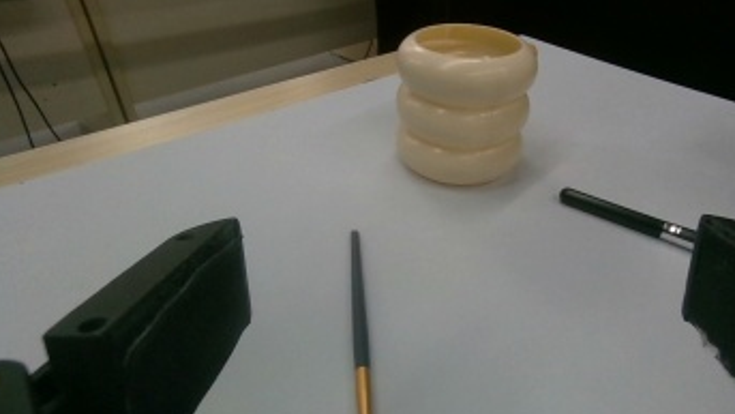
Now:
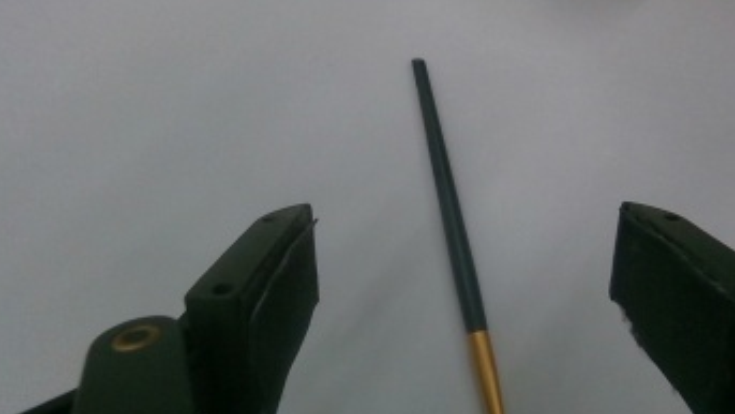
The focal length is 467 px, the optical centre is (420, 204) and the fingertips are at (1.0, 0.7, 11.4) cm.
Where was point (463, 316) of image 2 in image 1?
[354, 359]
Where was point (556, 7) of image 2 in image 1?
[446, 211]
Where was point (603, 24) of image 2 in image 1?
[475, 220]
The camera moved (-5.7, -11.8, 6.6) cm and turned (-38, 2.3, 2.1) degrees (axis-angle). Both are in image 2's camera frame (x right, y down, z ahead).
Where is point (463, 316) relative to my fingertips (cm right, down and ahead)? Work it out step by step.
Match in image 1: (354, 359)
Lens distortion: small
Corrected for the turn = (354, 359) rotated by (38, -2.3, -2.1) degrees = (333, 40)
Parallax in y = 40 - 316 = -276 px
Pixels from centre = 40 - 204 = -164 px
Depth = (focal length * move down - pixels from centre * move ahead) / parallax = (467 * (-11.8) - (-164) * 6.6) / (-276) = (-5510.6 - (-1082.4)) / (-276) = -4428.2 / (-276) = 16.0 cm
Right of the camera = (x - centre x) * depth / focal length = (463 - 420) * 16.0 / 467 = 1.5 cm
Down from the camera = (y - centre y) * depth / focal length = (316 - 204) * 16.0 / 467 = 3.8 cm
Offset = (right, down, depth) - fingertips = (1.5, 3.8, 16.0) - (1.0, 0.7, 11.4) = (0.5, 3.1, 4.6) cm
Between the fingers? no
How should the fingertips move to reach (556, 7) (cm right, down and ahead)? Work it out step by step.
Match in image 1: (446, 211)
Lens distortion: small
Corrected for the turn = (446, 211) rotated by (38, -2.3, -2.1) degrees = (424, -150)
Parallax in y = -150 - 7 = -157 px
Pixels from centre = -150 - 204 = -354 px
Depth = (focal length * move down - pixels from centre * move ahead) / parallax = (467 * (-11.8) - (-354) * 6.6) / (-157) = (-5510.6 - (-2336.4)) / (-157) = -3174.2 / (-157) = 20.2 cm
Right of the camera = (x - centre x) * depth / focal length = (556 - 420) * 20.2 / 467 = 5.9 cm
Down from the camera = (y - centre y) * depth / focal length = (7 - 204) * 20.2 / 467 = -8.5 cm
Offset = (right, down, depth) - fingertips = (5.9, -8.5, 20.2) - (1.0, 0.7, 11.4) = (4.9, -9.2, 8.8) cm
Between the fingers? no
